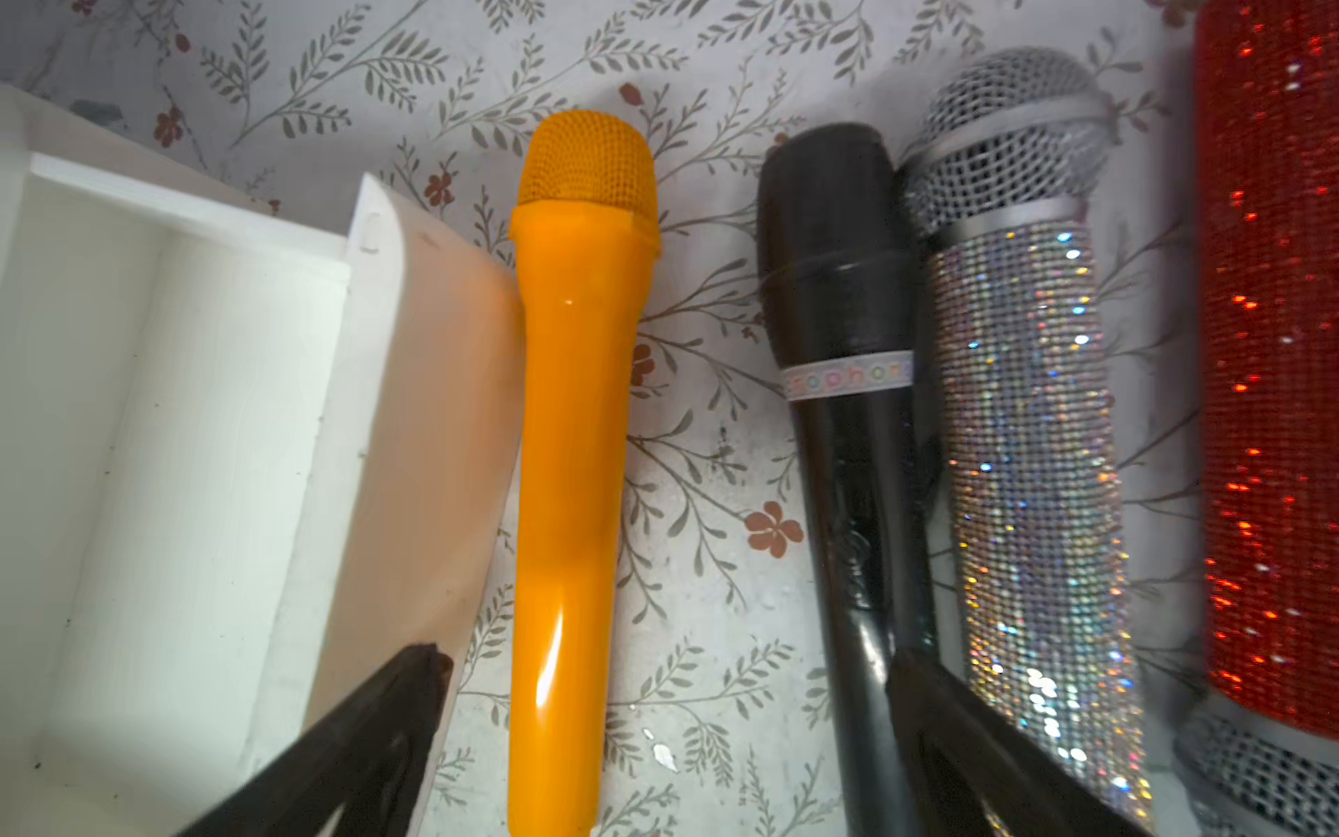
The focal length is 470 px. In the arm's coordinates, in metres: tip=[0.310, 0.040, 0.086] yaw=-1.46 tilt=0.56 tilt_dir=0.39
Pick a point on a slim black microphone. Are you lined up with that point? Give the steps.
Slim black microphone: pixel (841, 289)
Where the gripper would land: (702, 574)
Offset right in the image ~ 0.043 m
Offset up in the image ~ 0.084 m
Image right, in the arm's axes = (cos(yaw), sin(yaw)) = (cos(-1.46), sin(-1.46)) = (0.111, -0.994)
Image up, in the arm's axes = (-sin(yaw), cos(yaw)) = (0.994, 0.111)
Move = offset right * image right + offset up * image up = 0.043 * (0.111, -0.994) + 0.084 * (0.994, 0.111) = (0.088, -0.033) m
New position = tip + move = (0.310, 0.040) + (0.088, -0.033) = (0.398, 0.007) m
Length of the move = sqrt(0.088**2 + (-0.033)**2) = 0.094 m
Lined up (within 0.02 m)? 0.094 >= 0.02, so no
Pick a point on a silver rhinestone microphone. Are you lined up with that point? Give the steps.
Silver rhinestone microphone: pixel (1029, 436)
Where the gripper would land: (702, 574)
Offset right in the image ~ 0.093 m
Offset up in the image ~ 0.046 m
Image right, in the arm's axes = (cos(yaw), sin(yaw)) = (cos(-1.46), sin(-1.46)) = (0.111, -0.994)
Image up, in the arm's axes = (-sin(yaw), cos(yaw)) = (0.994, 0.111)
Move = offset right * image right + offset up * image up = 0.093 * (0.111, -0.994) + 0.046 * (0.994, 0.111) = (0.056, -0.087) m
New position = tip + move = (0.310, 0.040) + (0.056, -0.087) = (0.366, -0.047) m
Length of the move = sqrt(0.056**2 + (-0.087)**2) = 0.103 m
Lined up (within 0.02 m)? 0.103 >= 0.02, so no
